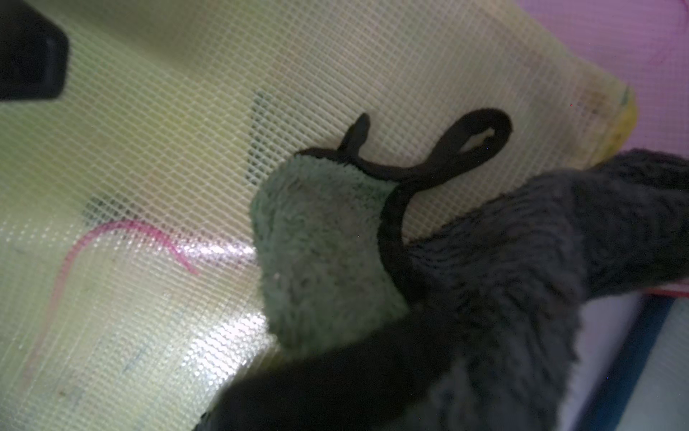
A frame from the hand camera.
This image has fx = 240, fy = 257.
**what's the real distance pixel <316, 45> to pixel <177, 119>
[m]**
0.065

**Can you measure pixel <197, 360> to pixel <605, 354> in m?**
0.170

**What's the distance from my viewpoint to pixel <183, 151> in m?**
0.101

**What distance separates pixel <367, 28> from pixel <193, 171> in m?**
0.093

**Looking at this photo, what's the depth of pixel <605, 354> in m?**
0.099

